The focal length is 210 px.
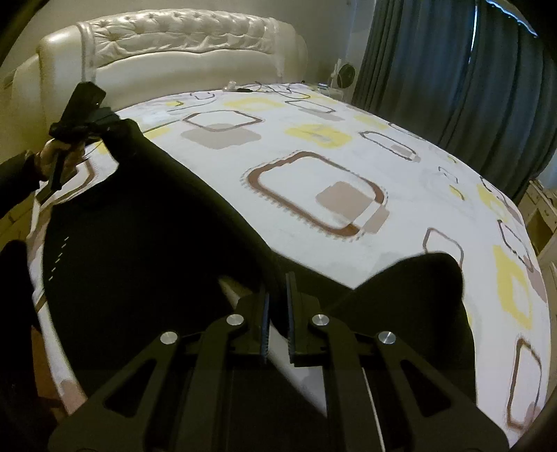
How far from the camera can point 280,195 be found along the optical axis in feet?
1.253

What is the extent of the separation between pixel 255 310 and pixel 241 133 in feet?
1.942

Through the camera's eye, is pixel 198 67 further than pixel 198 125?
Yes

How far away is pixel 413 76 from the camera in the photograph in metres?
1.778

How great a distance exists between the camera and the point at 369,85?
2228 mm

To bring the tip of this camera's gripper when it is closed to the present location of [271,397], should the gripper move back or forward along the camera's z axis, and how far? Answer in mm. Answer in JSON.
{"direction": "forward", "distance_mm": 22}

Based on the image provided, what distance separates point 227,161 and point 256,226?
21.1 cm

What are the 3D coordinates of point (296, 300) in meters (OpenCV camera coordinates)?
(0.007, 0.034, 0.091)

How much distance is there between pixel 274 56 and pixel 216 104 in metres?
0.817

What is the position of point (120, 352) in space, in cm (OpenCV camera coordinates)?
(-15.8, 12.7, 14.0)

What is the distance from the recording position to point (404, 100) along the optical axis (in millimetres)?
2044

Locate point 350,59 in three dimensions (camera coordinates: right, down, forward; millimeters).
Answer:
(973, -2273, 2171)

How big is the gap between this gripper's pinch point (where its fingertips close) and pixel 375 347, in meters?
0.076

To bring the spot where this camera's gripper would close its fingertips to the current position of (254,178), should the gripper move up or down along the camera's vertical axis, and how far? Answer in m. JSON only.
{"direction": "up", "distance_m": 0.127}

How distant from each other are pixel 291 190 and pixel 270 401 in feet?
1.109

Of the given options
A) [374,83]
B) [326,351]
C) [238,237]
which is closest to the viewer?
[326,351]

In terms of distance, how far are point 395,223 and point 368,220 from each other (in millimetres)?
65

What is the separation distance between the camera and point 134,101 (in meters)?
0.730

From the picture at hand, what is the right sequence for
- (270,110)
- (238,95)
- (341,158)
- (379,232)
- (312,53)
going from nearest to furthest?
(379,232)
(341,158)
(270,110)
(238,95)
(312,53)

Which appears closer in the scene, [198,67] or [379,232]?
[379,232]

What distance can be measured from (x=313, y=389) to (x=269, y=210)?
0.266m

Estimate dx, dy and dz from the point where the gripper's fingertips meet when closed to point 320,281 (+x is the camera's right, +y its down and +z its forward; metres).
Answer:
(0.051, 0.035, 0.132)

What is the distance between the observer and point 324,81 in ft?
7.014

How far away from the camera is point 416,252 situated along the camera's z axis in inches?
12.73

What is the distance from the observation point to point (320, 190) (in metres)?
0.415

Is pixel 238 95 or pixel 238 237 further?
pixel 238 95

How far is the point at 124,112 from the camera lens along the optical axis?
661 mm
